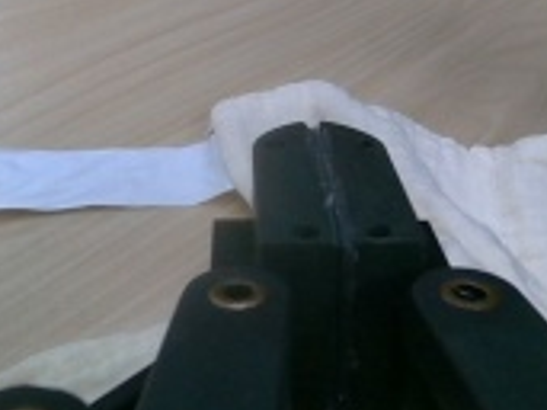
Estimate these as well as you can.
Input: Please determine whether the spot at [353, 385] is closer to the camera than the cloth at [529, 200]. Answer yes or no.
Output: Yes
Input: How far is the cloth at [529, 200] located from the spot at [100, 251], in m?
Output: 0.165
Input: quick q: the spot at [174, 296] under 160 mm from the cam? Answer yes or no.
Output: No
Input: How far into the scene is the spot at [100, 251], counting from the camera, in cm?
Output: 23.6
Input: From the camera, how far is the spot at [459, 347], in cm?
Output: 6.5
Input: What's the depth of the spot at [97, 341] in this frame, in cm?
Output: 21.5
